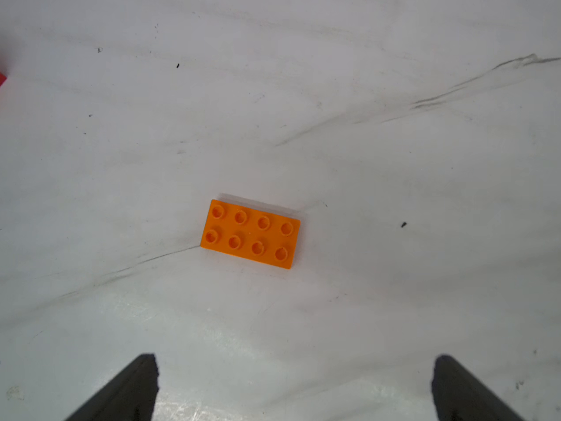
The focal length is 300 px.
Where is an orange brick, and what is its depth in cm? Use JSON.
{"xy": [243, 232], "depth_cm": 20.2}
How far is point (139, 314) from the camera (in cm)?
20.6
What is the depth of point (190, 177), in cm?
21.9
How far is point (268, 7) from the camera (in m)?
0.235
